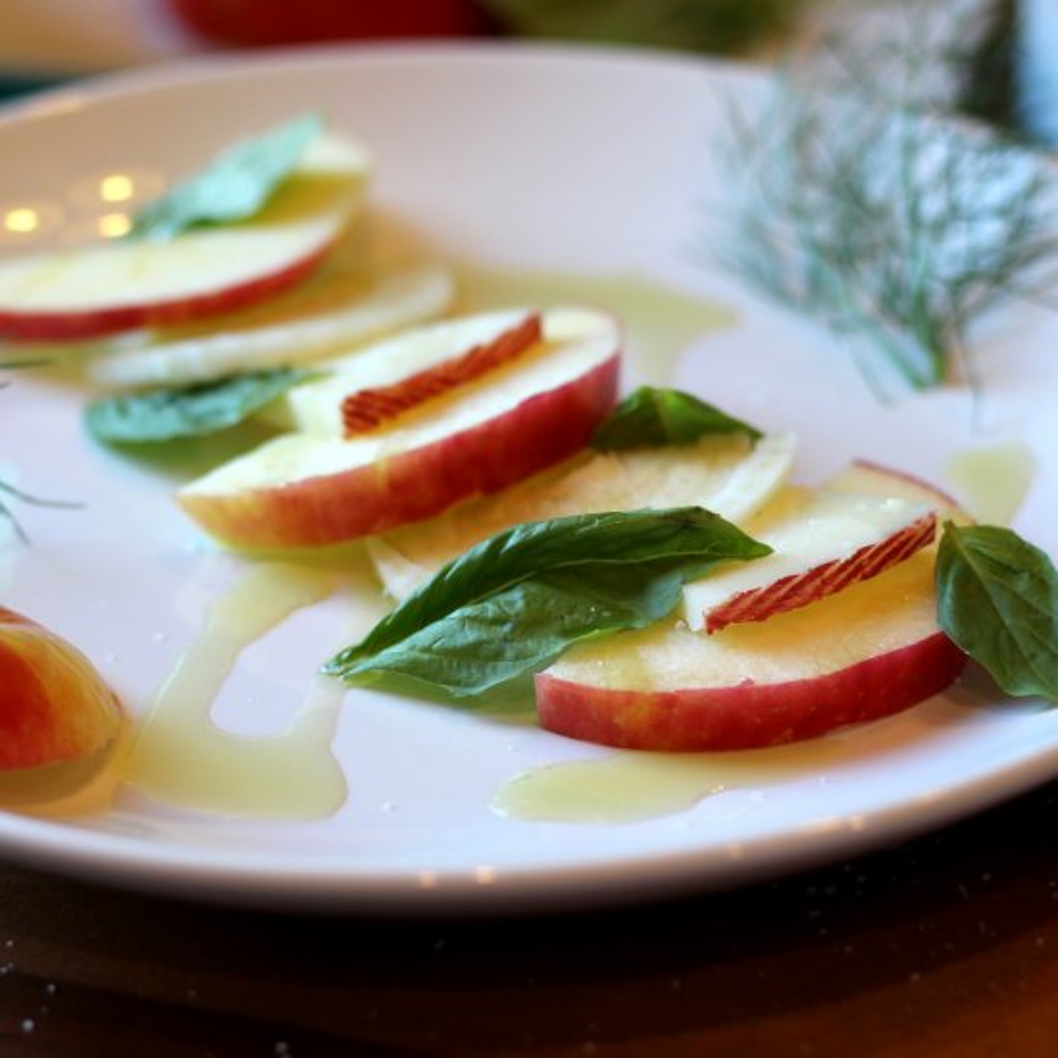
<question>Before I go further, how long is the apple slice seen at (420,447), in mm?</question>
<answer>69</answer>
